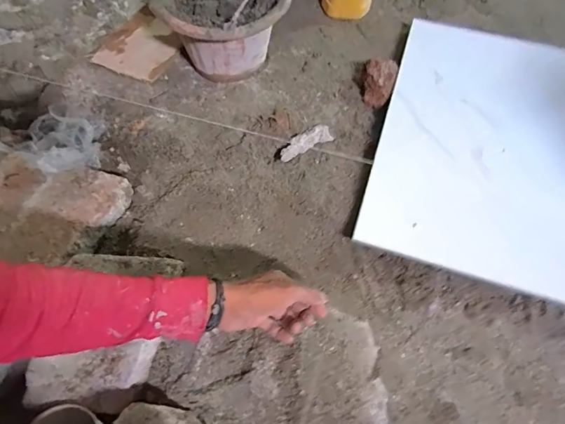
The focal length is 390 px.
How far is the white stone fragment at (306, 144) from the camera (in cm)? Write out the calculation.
Edges: (279, 154), (329, 131)
True size ≈ 9.8 cm
Size in the image = √((329 - 279)² + (154 - 131)²) = 55 px
Distance = focal length × true size / size in the image = 390 × 9.8 / 55 = 69.5 cm
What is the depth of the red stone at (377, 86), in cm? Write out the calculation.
Edges: (385, 59), (373, 108)
True size ≈ 9.9 cm
Size in the image = √((385 - 373)² + (108 - 59)²) = 50 px
Distance = focal length × true size / size in the image = 390 × 9.9 / 50 = 77.2 cm
